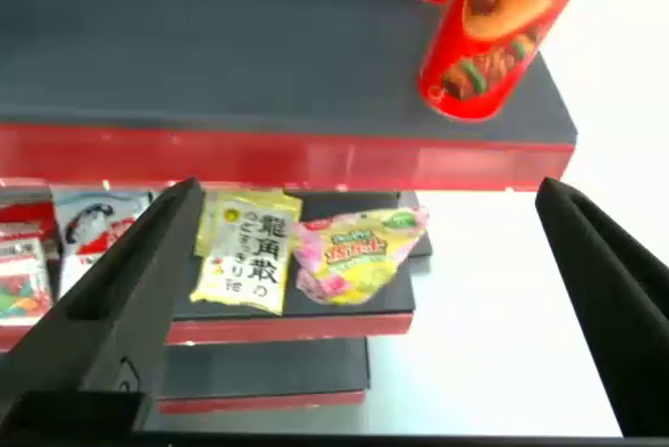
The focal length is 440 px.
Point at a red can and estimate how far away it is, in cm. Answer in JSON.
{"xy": [508, 3], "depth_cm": 24.0}
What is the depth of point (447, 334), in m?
1.26
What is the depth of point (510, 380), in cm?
124.1
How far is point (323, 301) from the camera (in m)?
0.65
